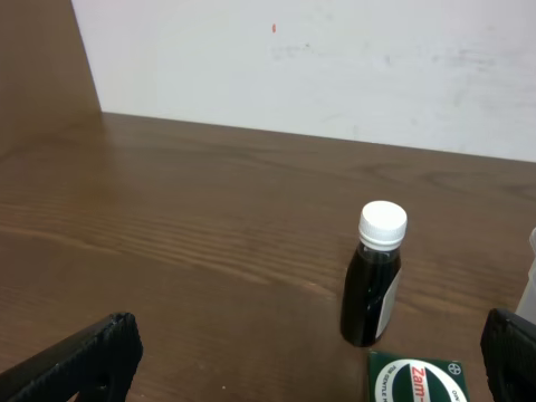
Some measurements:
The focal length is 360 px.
[request] From the camera's view, to sweep the dark bottle located at (373, 269) away from the gripper, do you sweep to the right?
[reply] yes
[request] I want to add a text label beside the dark bottle located at (373, 269) on its side facing the gripper. Should it go to the left or right of the dark bottle located at (373, 269)?
[reply] left
